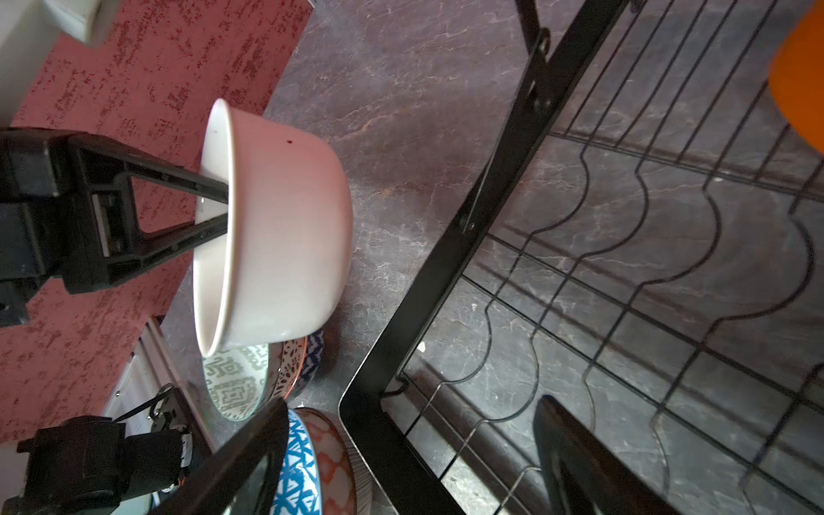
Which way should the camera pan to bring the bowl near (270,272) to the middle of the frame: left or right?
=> left
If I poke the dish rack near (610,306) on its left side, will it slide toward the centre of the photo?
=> no
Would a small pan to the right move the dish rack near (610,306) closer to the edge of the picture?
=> no
